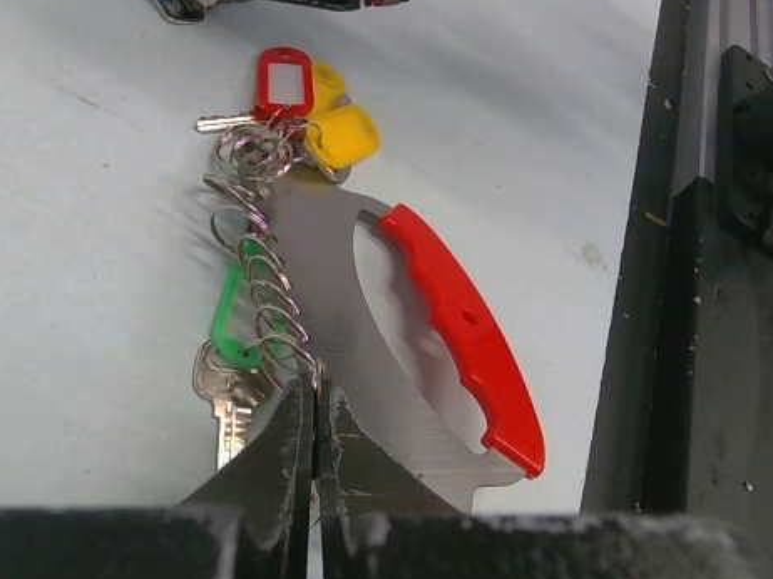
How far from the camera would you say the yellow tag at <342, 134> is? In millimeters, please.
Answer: ~259 mm
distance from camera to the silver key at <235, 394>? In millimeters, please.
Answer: ~199 mm
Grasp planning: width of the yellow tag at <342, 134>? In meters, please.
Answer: ~0.024 m
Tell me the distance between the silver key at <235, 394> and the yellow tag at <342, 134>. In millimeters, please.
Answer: ~118 mm
